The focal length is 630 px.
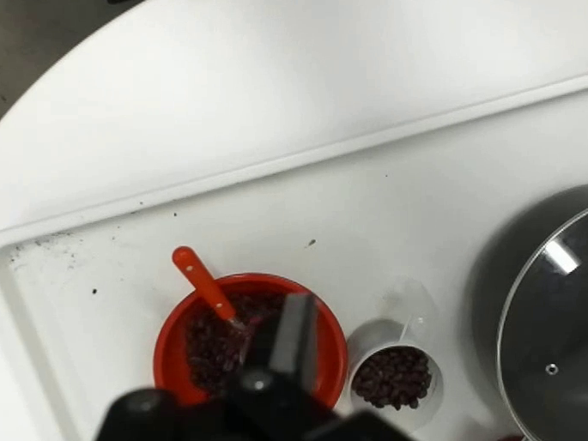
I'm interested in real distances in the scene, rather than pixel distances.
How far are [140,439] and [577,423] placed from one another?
0.535m

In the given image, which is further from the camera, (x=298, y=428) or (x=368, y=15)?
(x=368, y=15)

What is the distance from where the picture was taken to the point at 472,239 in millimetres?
576

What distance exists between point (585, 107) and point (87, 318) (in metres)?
0.488

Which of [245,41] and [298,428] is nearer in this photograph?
[298,428]

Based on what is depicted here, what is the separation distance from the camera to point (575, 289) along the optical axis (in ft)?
1.730

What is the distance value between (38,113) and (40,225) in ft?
0.306

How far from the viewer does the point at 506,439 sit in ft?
2.004

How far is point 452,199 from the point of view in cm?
56.9

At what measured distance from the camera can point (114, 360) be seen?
23.13 inches

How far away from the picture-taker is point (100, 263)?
1.875 ft

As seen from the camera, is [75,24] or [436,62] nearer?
[436,62]

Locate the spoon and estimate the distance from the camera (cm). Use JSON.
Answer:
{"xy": [207, 284], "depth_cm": 49.7}

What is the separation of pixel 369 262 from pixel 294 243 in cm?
7.2

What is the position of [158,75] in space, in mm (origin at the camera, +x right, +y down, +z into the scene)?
(-112, -121, 549)

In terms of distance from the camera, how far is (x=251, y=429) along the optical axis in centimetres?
10.6

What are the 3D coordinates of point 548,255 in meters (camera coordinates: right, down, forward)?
(0.214, 0.029, 0.508)

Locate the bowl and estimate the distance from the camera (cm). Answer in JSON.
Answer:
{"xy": [333, 348], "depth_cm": 53.8}

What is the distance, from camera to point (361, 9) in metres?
0.542
